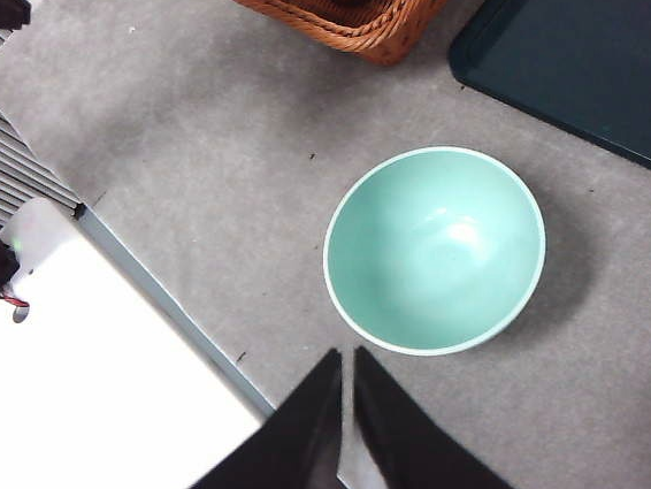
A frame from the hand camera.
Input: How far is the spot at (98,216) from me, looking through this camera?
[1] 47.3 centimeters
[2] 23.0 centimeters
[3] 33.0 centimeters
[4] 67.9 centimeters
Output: [1] 47.3 centimeters
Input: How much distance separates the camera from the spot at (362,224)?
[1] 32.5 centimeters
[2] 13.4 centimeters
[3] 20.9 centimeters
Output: [1] 32.5 centimeters
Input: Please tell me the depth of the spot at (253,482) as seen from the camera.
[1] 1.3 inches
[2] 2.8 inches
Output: [2] 2.8 inches
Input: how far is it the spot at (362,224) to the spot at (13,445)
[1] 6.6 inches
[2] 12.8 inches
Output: [2] 12.8 inches
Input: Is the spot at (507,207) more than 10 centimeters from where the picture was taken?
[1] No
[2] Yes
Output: [2] Yes
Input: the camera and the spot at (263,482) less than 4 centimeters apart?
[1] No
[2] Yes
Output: [1] No
